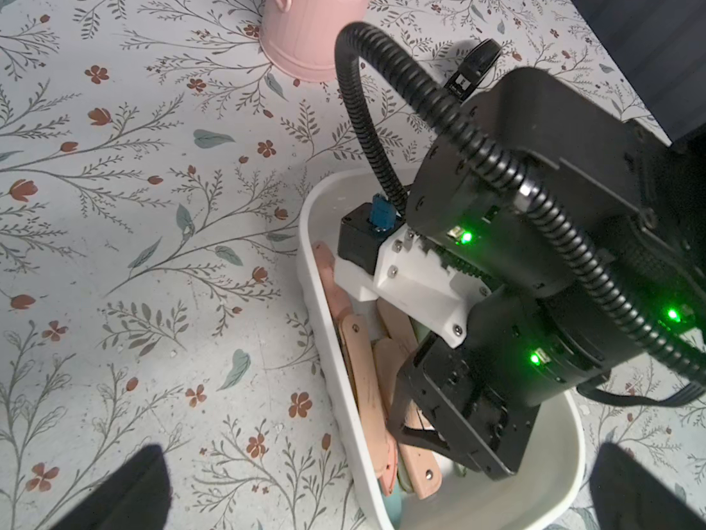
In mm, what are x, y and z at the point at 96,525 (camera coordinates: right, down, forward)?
(-42, 40, 78)

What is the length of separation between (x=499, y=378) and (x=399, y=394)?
2.56 inches

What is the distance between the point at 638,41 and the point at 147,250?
0.783m

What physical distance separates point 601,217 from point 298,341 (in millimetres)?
238

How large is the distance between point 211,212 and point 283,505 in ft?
0.650

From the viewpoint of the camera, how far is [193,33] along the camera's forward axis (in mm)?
394

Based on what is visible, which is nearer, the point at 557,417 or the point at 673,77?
the point at 557,417

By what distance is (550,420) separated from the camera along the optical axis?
318mm

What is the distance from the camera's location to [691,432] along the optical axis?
0.418m

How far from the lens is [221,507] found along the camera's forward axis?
0.915 feet

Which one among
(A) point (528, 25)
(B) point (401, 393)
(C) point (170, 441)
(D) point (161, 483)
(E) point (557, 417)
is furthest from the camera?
(A) point (528, 25)

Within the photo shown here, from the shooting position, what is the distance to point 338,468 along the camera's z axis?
0.307 meters

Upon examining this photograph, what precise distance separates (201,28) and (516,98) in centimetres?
36.7

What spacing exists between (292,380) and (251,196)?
140mm

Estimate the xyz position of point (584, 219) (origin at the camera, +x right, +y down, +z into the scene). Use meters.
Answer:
(0.074, -0.014, 0.132)

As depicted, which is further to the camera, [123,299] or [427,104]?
[123,299]

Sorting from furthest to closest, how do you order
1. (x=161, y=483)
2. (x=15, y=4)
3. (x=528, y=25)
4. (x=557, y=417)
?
(x=528, y=25), (x=15, y=4), (x=557, y=417), (x=161, y=483)

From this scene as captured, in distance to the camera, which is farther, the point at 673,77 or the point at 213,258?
the point at 673,77

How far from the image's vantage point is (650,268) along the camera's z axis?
0.131 meters

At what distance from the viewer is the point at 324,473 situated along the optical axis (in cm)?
30.3

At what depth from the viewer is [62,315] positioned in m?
0.286

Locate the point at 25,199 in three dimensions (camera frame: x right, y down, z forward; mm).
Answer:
(-220, -43, 302)

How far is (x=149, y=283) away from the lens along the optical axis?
0.309 meters
